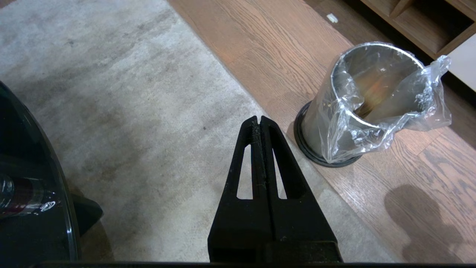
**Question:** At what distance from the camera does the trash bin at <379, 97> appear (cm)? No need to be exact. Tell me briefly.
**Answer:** The distance between the lens and the trash bin at <379, 97> is 59 cm.

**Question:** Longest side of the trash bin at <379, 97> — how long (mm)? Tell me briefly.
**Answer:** The length of the trash bin at <379, 97> is about 399 mm.

